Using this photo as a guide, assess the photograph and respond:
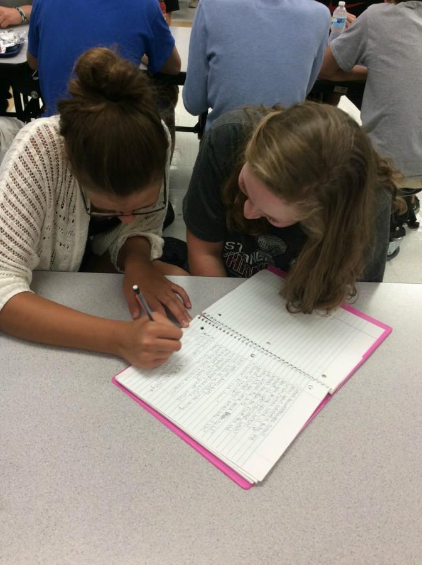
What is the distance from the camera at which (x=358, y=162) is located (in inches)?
29.3

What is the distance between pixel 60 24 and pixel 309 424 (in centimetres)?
145

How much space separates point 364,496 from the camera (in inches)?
23.9

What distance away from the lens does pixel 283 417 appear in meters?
0.68

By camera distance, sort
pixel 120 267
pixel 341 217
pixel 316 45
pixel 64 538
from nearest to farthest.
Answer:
pixel 64 538 < pixel 341 217 < pixel 120 267 < pixel 316 45

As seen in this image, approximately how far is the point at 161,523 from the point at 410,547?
13.2 inches

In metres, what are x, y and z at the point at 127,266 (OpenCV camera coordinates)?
(-0.19, -0.04, 0.98)

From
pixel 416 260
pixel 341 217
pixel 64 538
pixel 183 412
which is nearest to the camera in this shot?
pixel 64 538

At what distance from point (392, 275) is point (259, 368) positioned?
1521 mm

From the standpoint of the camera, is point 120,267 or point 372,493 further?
point 120,267

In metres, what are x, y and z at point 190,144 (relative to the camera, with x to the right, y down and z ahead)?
(-0.14, -0.95, 2.86)

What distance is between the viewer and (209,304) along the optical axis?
0.89 metres

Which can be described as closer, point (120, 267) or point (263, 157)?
point (263, 157)

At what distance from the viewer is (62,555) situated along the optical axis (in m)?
0.52

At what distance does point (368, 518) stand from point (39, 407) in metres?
0.52

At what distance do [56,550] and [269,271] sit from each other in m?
0.68

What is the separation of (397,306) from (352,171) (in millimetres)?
348

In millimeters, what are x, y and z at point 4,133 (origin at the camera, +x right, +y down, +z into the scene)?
(-591, -426, 1192)

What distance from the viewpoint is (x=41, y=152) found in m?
0.83

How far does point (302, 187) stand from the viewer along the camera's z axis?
0.73 metres

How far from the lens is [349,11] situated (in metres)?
3.20

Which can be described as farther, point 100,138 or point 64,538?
point 100,138

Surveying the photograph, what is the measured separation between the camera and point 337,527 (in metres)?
0.57
